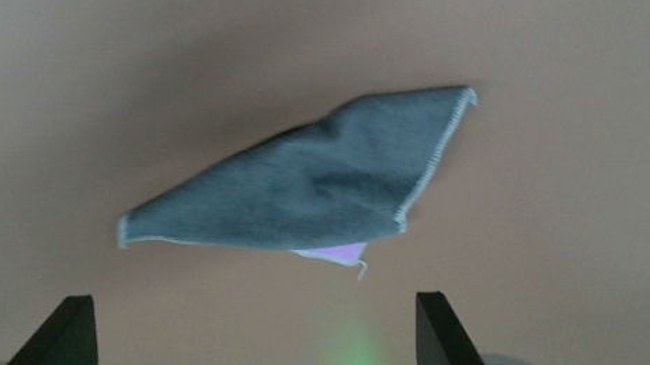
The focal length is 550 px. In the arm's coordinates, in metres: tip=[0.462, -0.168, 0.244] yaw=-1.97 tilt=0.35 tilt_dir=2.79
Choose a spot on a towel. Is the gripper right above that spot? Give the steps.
Towel: at (336, 183)
Going straight down, the gripper lands at: (268, 28)
Error right in the picture ≈ 0.051 m
Error up in the picture ≈ -0.131 m
Picture right, in the arm's axes = (cos(yaw), sin(yaw)) = (cos(-1.97), sin(-1.97)) = (-0.389, -0.921)
Picture up, in the arm's axes = (-sin(yaw), cos(yaw)) = (0.921, -0.389)
Move = error right × picture right + error up × picture up = 0.051 × (-0.389, -0.921) + (-0.131) × (0.921, -0.389) = (-0.140, 0.004) m
Target = tip + move = (0.462, -0.168) + (-0.140, 0.004) = (0.322, -0.164) m
Length of the move = √((-0.140)² + 0.004²) = 0.140 m
Lined up (within 0.02 m)? 0.140 ≥ 0.02, so no
